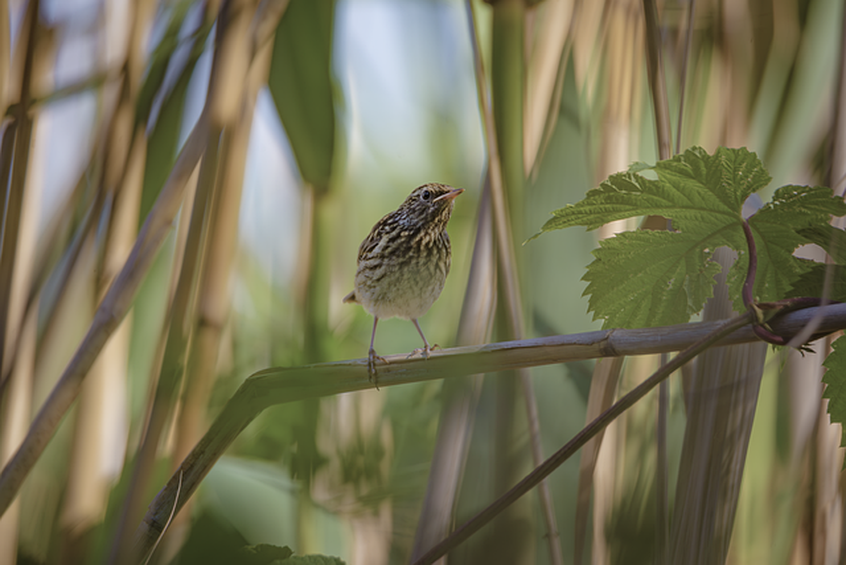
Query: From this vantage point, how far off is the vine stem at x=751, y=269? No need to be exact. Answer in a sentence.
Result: The photo places the vine stem at x=751, y=269 at a depth of 26 centimeters.
